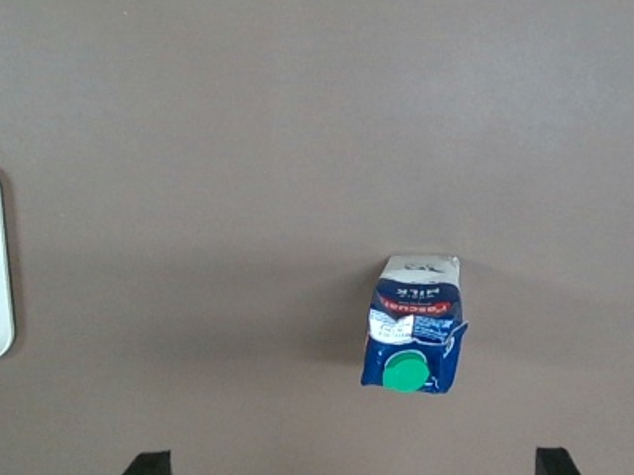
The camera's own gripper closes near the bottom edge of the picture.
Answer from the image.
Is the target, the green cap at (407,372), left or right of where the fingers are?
right
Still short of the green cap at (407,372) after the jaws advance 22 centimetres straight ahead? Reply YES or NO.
YES
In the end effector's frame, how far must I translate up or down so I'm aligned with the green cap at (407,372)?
down: 7.5 centimetres
